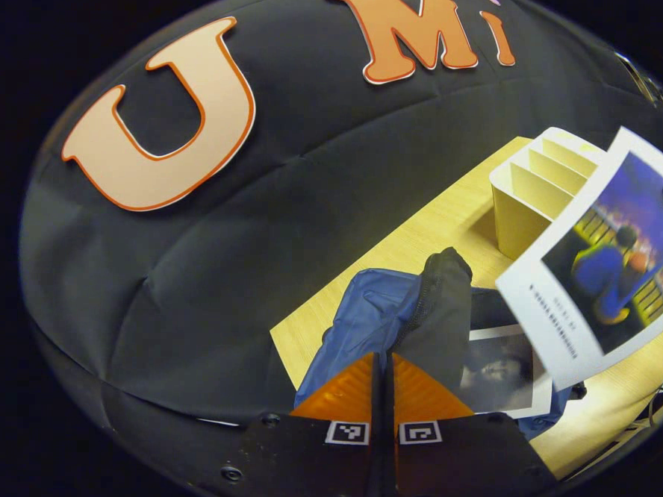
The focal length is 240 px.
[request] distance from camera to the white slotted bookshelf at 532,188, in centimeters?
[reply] 30.0
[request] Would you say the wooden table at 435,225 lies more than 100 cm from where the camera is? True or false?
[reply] false
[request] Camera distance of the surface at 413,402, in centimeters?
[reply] 7.5
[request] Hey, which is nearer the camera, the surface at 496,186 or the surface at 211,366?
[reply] surface at 496,186
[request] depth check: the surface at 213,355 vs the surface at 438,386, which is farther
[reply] surface at 213,355
